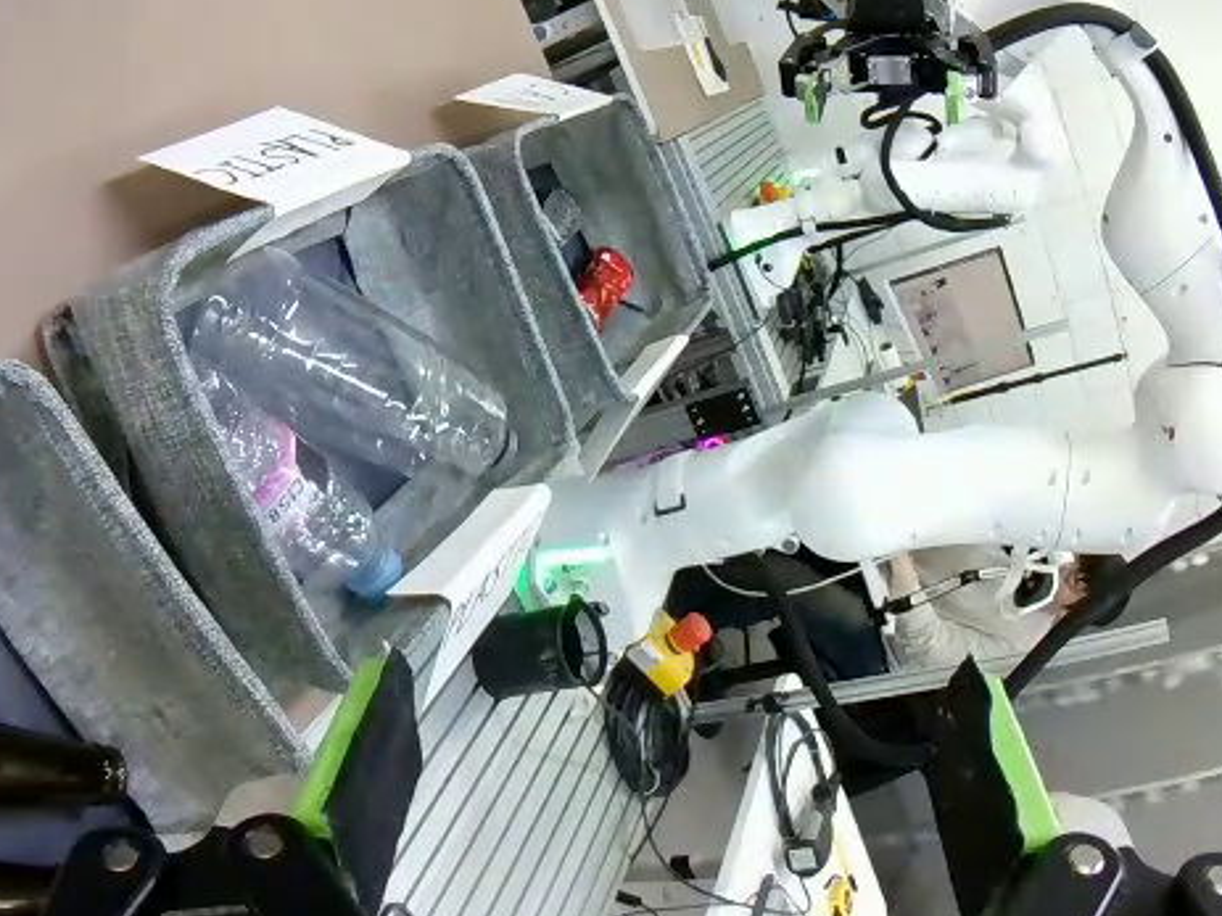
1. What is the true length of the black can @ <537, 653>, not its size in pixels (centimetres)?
12.7 cm
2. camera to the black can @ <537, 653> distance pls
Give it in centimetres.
85.9 cm
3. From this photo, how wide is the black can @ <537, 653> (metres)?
0.073 m
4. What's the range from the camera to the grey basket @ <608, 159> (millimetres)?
878 mm
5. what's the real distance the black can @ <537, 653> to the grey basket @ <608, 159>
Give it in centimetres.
47.2 cm
